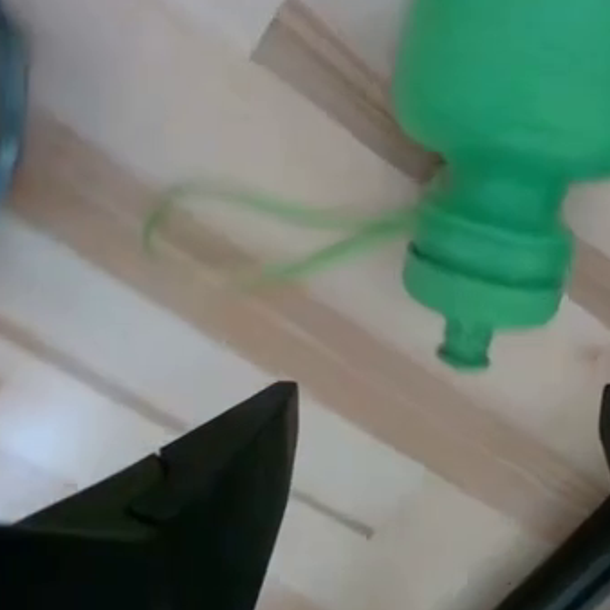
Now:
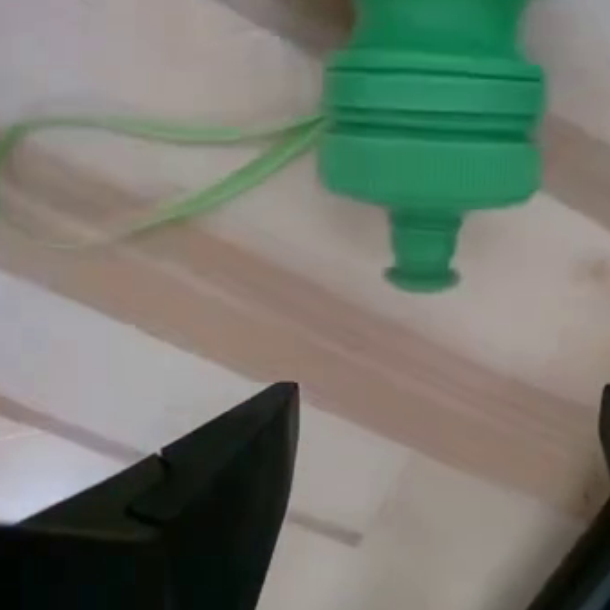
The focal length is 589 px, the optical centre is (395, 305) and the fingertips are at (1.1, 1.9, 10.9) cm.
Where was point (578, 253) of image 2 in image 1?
[581, 341]
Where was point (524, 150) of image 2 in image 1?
[548, 296]
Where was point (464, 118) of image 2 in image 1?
[510, 270]
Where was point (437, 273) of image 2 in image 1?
[475, 360]
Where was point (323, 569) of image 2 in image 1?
[340, 553]
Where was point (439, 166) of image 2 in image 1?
[489, 301]
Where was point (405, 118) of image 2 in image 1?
[469, 263]
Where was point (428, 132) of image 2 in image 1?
[485, 277]
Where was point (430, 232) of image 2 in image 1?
[474, 334]
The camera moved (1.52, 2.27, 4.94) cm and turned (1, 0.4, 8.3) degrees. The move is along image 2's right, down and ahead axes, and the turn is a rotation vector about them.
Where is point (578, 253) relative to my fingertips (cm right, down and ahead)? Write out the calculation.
Same point in image 1: (581, 341)
Lens distortion: small
With the camera's turn undone = (581, 341) rotated by (-1, -0.4, -8.3) degrees = (581, 324)
Shift in y = 324 - 253 = 71 px
Pixels from centre = 324 - 305 = 19 px
Depth = (focal length * move down - pixels from centre * move ahead) / shift = (589 * 2.27 - 19 * 4.94) / 71 = (1337.03 - 93.86) / 71 = 1243.17 / 71 = 17.5 cm
Right of the camera = (x - centre x) * depth / focal length = (578 - 395) * 17.5 / 589 = 5.4 cm
Down from the camera = (y - centre y) * depth / focal length = (253 - 305) * 17.5 / 589 = -1.5 cm
Offset = (right, down, depth) - fingertips = (5.4, -1.5, 17.5) - (1.1, 1.9, 10.9) = (4.3, -3.4, 6.6) cm
If I closed now, would that point be between the fingertips? no
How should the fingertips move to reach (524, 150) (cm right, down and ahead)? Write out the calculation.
Same point in image 1: (548, 296)
Lens distortion: small
With the camera's turn undone = (548, 296) rotated by (-1, -0.4, -8.3) degrees = (541, 285)
Shift in y = 285 - 150 = 135 px
Pixels from centre = 285 - 305 = -20 px
Depth = (focal length * move down - pixels from centre * move ahead) / shift = (589 * 2.27 - (-20) * 4.94) / 135 = (1337.03 - (-98.8)) / 135 = 1435.83 / 135 = 10.6 cm
Right of the camera = (x - centre x) * depth / focal length = (524 - 395) * 10.6 / 589 = 2.3 cm
Down from the camera = (y - centre y) * depth / focal length = (150 - 305) * 10.6 / 589 = -2.8 cm
Offset = (right, down, depth) - fingertips = (2.3, -2.8, 10.6) - (1.1, 1.9, 10.9) = (1.2, -4.7, -0.3) cm
If I closed now, would that point be between the fingertips? no
